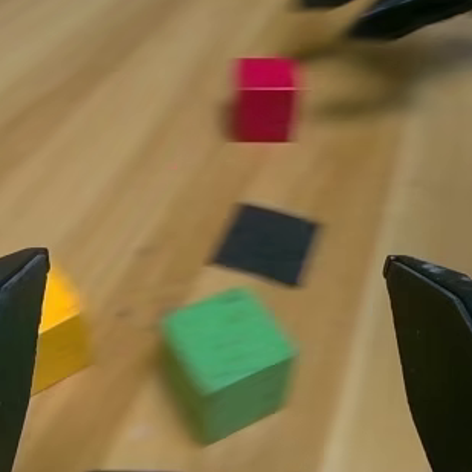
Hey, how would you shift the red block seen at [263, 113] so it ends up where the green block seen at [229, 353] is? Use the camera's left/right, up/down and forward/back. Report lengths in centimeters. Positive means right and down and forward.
(-3.3, 12.2, -14.9)

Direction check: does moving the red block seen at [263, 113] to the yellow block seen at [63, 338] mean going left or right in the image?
left

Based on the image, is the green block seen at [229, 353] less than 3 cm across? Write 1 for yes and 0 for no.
0

